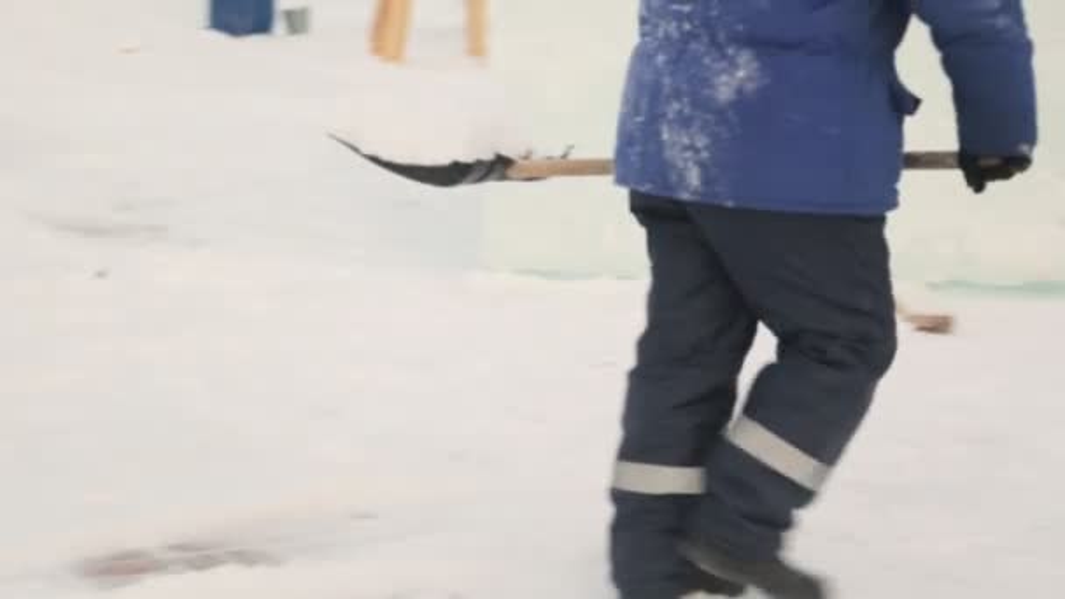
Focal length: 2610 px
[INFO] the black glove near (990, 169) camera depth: 4497 mm
